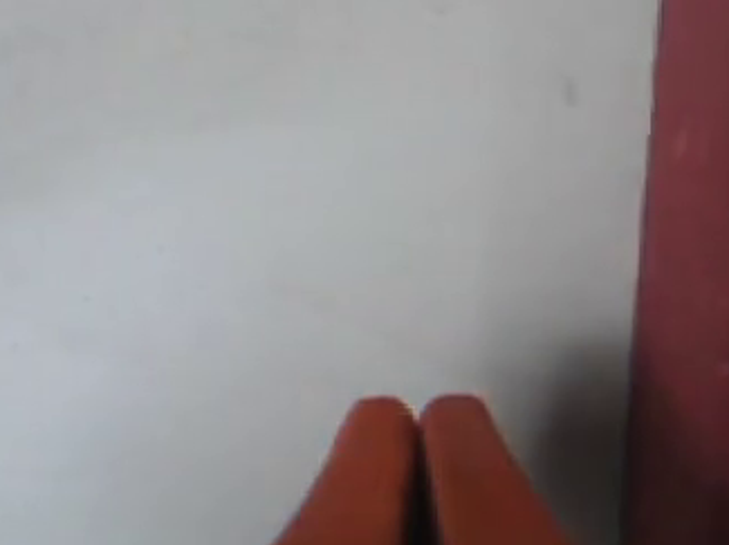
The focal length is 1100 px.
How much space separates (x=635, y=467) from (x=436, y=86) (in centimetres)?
5.9

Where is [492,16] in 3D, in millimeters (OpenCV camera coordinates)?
(18, -37, 155)

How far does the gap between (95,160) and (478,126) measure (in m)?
0.055

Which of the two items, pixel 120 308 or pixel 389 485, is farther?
pixel 120 308

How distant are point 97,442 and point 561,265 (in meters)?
0.070

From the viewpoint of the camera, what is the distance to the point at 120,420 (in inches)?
6.24

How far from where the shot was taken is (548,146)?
0.155 metres

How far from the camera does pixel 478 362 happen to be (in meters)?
0.156

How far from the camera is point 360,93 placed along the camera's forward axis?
0.512 ft

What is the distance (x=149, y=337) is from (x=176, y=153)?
26 mm

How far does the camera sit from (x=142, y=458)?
0.158 m

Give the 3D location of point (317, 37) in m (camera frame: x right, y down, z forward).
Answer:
(-0.007, -0.034, 0.156)

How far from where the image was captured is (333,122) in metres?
0.156

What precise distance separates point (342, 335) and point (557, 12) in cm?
5.5

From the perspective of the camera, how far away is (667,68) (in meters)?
0.145

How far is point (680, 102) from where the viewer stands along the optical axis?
0.133 meters

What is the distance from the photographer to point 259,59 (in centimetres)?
15.7

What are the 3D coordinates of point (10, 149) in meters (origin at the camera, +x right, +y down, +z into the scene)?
(-0.050, -0.018, 0.159)

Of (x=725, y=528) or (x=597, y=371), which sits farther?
(x=597, y=371)
